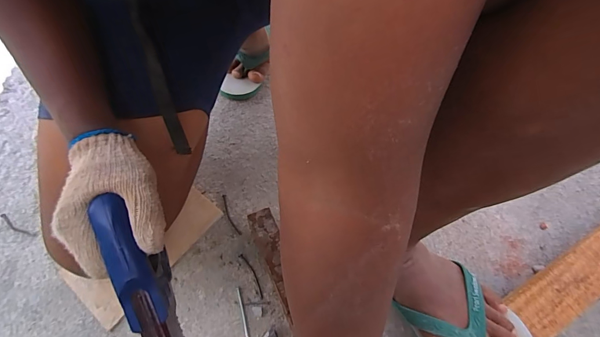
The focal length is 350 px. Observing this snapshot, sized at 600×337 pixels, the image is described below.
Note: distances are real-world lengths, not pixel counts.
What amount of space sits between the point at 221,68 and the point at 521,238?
51.6 cm

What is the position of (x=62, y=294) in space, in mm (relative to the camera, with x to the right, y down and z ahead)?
(-351, 186, 514)

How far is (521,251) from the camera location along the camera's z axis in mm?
533

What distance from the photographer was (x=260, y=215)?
0.58m

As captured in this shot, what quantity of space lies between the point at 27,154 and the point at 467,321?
2.470 feet

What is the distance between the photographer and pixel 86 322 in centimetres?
49.7

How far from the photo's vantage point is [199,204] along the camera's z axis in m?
0.57

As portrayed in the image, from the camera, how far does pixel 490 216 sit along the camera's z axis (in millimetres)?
569

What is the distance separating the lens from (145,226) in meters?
0.27

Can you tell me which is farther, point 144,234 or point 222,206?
point 222,206

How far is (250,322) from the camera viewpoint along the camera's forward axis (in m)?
0.50

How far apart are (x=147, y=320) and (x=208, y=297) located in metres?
0.26

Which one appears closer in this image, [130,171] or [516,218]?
[130,171]

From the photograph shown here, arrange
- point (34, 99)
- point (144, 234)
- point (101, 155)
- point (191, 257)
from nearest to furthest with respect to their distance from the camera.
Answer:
point (144, 234), point (101, 155), point (191, 257), point (34, 99)

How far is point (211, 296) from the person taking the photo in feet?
1.69

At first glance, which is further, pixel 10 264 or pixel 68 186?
pixel 10 264

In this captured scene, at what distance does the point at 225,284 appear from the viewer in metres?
0.53

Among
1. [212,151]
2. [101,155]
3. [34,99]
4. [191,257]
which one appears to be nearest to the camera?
[101,155]

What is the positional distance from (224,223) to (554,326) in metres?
0.46

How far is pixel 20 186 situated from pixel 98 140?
1.408 feet

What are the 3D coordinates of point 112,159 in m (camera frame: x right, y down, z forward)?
(-0.164, -0.008, 0.302)

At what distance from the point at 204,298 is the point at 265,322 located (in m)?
0.10

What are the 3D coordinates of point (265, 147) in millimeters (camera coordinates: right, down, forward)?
(-64, -38, 644)
